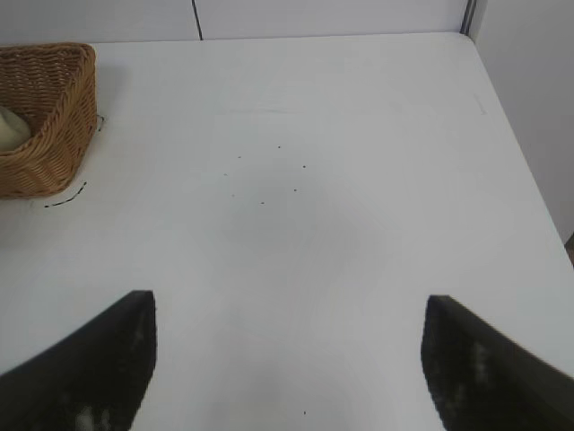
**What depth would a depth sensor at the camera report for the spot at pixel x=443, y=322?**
108 millimetres

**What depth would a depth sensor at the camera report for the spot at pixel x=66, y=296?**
409 millimetres

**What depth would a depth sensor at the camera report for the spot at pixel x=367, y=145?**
530 millimetres

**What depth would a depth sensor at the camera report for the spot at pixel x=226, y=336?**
377 millimetres

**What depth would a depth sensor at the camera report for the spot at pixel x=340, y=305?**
393 millimetres

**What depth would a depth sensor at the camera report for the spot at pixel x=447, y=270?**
412 millimetres

